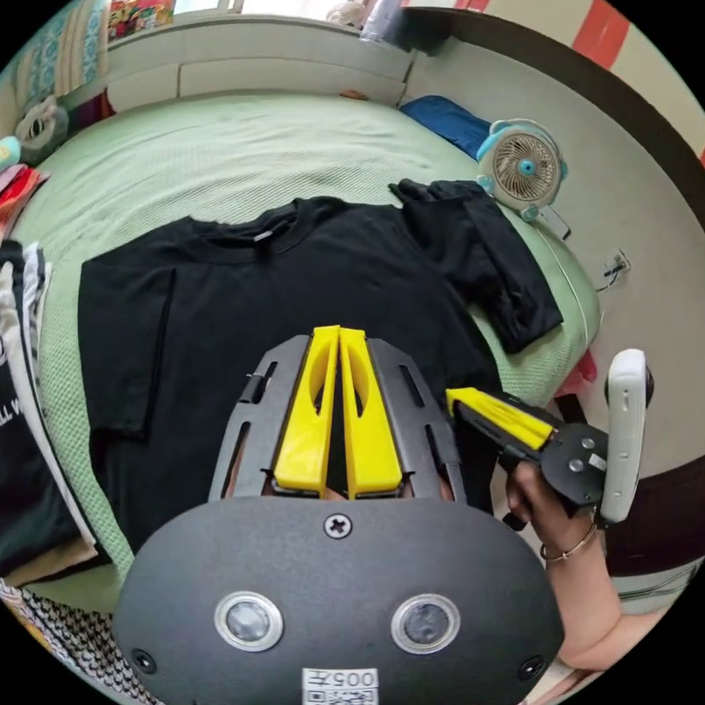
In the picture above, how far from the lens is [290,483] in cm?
6.2

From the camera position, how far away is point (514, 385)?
0.356m

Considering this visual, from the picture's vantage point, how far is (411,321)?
337 mm

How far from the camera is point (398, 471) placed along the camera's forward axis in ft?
0.218

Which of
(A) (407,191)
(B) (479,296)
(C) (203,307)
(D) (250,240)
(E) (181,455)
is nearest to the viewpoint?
(E) (181,455)

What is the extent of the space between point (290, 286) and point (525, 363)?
0.428m

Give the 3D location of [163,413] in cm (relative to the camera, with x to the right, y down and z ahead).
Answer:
(-21.0, 7.0, 21.4)

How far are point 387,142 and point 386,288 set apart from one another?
29.63 inches

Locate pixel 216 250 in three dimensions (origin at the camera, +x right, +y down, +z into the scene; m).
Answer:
(-0.200, -0.150, 0.302)

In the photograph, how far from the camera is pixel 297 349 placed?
0.104 meters

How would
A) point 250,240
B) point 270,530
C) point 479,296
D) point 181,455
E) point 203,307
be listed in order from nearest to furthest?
point 270,530 < point 181,455 < point 203,307 < point 250,240 < point 479,296

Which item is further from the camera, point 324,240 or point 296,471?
point 324,240

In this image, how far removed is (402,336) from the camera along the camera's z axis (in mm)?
325

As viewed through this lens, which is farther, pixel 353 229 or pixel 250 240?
pixel 353 229

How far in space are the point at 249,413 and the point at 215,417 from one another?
19.6 cm

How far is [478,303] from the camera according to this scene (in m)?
0.393

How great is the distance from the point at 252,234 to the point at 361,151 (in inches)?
20.19

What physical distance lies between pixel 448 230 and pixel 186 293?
44.6cm

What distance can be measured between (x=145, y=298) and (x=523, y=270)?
0.690 m

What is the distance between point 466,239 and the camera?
386mm

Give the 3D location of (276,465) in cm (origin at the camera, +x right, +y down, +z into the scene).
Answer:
(-2.2, 3.4, 6.5)

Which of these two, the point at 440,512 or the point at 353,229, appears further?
the point at 353,229

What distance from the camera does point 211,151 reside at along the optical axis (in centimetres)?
41.9
